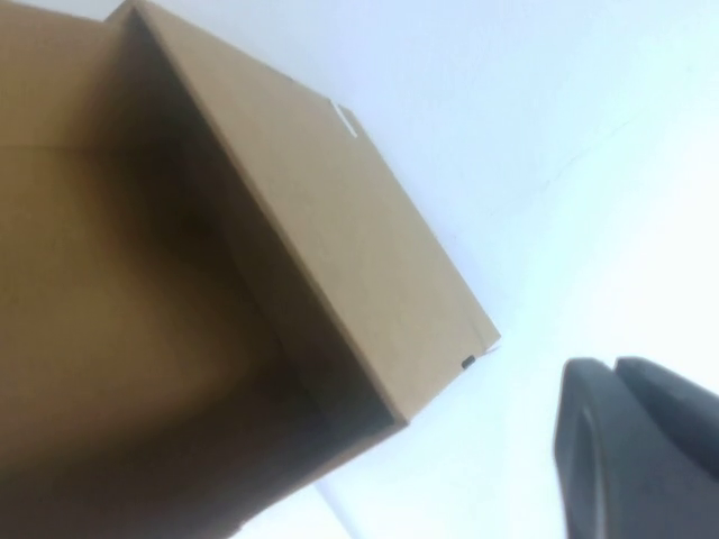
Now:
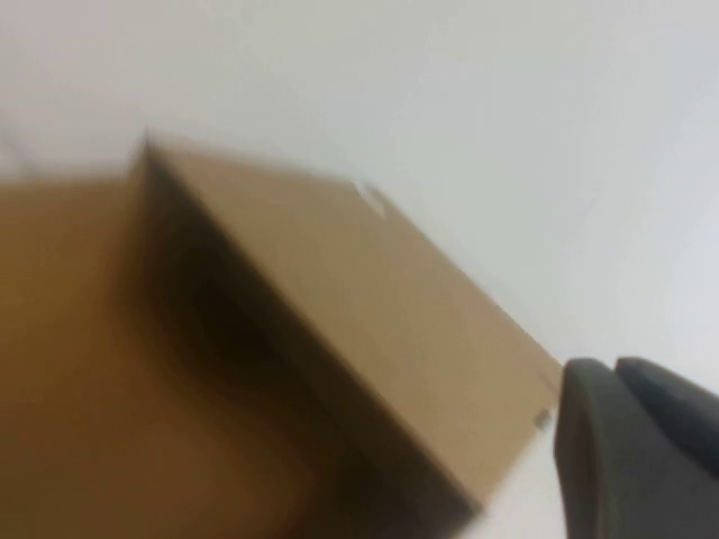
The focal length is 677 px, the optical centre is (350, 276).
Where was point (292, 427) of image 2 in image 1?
[223, 330]
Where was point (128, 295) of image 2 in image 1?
[77, 158]
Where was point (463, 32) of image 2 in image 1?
out of view
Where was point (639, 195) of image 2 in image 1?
[606, 176]
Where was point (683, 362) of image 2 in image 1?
[605, 343]
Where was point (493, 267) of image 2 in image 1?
[450, 217]
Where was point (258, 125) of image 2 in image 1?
[244, 15]
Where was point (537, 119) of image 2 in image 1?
[529, 77]
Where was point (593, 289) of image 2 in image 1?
[540, 258]
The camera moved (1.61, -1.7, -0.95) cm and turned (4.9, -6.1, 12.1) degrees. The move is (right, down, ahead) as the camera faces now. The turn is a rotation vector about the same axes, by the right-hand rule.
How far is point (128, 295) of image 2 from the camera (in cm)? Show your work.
Same point in image 1: (77, 158)
Lens distortion: small
With the camera's turn undone = (77, 158) rotated by (-4.9, 6.1, -12.1) degrees = (147, 269)
Disparity in y = 269 - 295 = -26 px
Pixels from centre = 269 - 276 = -7 px
Depth = (focal length × move down - pixels from centre × move ahead) / disparity = (677 × (-1.7) - (-7) × (-0.95)) / (-26) = (-1150.9 - 6.65) / (-26) = -1157.55 / (-26) = 44.5 cm
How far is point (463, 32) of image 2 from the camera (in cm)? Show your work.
Same point in image 1: out of view, so can't triangulate
Estimated depth ≈ 52.1 cm
